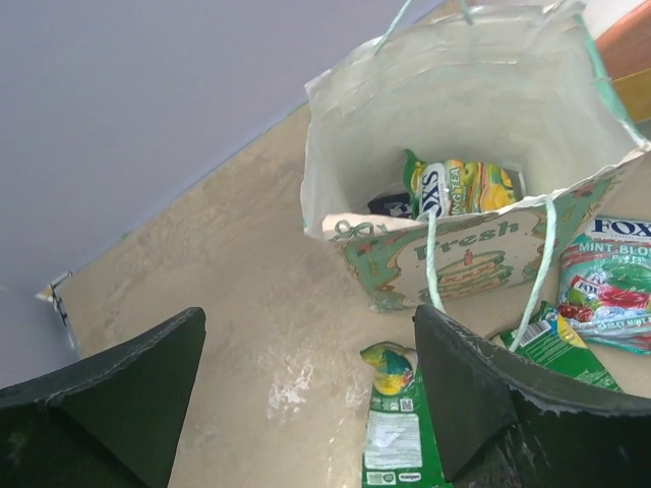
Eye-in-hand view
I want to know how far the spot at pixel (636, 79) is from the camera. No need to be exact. Approximately 13 inches.
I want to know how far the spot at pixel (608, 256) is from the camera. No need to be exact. Approximately 16 inches.
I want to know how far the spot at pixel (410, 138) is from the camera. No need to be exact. Approximately 16 inches.
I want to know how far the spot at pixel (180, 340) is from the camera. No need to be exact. Approximately 5 inches.
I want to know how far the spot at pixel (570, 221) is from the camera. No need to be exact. Approximately 12 inches.
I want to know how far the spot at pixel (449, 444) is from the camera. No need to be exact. Approximately 4 inches.
